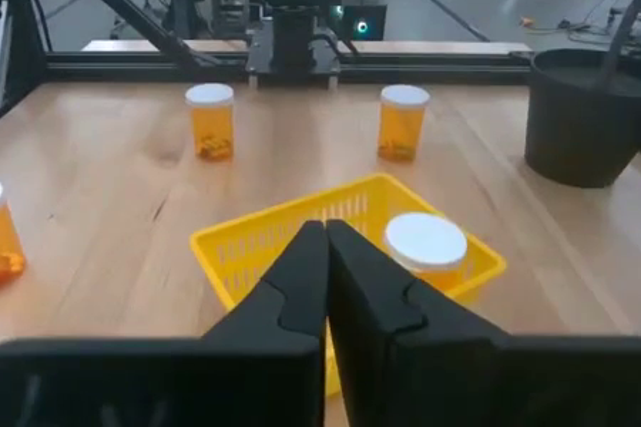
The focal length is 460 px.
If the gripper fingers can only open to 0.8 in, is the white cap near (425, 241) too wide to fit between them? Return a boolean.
true
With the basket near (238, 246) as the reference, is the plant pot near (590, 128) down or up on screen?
up
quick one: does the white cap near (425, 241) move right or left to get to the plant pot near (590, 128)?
right
